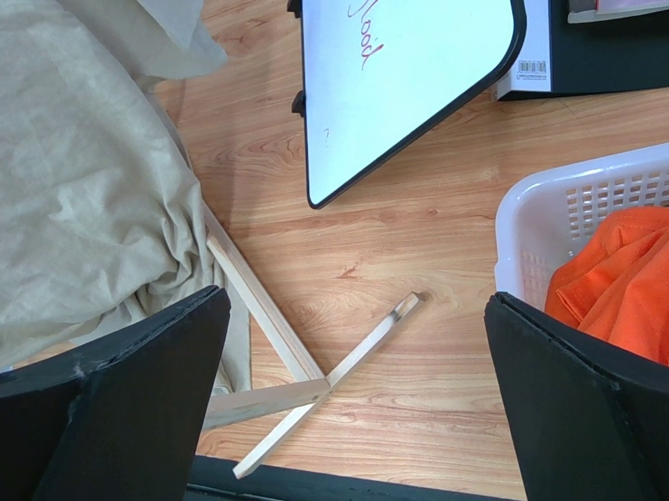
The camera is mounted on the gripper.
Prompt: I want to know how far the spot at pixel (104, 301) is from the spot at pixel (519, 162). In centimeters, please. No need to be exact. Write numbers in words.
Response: Forty-five centimetres.

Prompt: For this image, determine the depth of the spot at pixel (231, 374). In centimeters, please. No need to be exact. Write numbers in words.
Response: Fifty-three centimetres.

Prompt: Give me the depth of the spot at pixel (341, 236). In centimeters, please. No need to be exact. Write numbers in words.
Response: Fifty centimetres.

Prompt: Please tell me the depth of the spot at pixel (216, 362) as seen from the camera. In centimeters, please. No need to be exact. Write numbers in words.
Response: Fourteen centimetres.

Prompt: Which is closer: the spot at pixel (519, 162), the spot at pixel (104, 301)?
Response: The spot at pixel (519, 162).

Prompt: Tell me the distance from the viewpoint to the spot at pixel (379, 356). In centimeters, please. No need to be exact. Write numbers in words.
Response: Forty-five centimetres.

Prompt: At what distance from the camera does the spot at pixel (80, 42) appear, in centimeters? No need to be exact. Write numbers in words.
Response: Thirty-nine centimetres.

